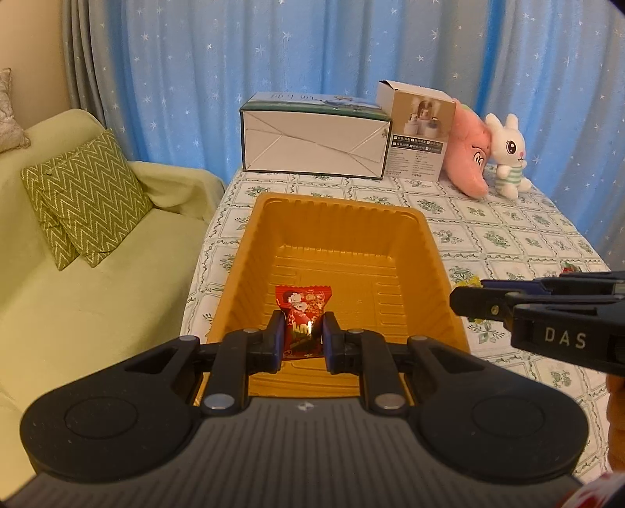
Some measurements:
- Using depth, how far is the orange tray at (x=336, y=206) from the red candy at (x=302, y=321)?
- About 233 millimetres apart.
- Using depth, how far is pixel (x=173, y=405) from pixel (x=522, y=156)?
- About 725 millimetres apart.
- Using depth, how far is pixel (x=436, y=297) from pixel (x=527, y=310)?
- About 176 millimetres apart.
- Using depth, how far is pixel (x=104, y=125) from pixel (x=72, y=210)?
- About 498 millimetres apart.
